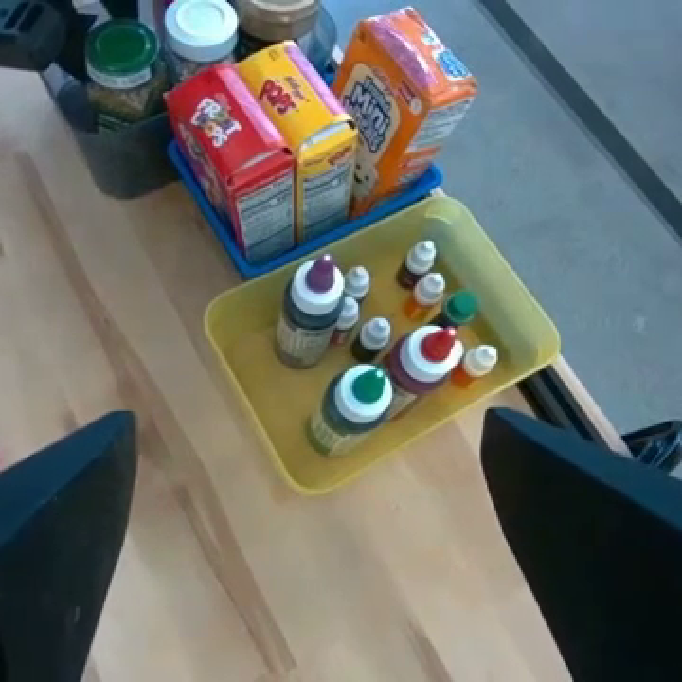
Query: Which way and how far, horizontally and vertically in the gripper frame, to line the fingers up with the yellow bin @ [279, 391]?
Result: left: 1 millimeter, then down: 120 millimeters
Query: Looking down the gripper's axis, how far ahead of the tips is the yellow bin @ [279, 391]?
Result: 277 millimeters
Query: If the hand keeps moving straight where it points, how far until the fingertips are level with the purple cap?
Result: 217 millimeters
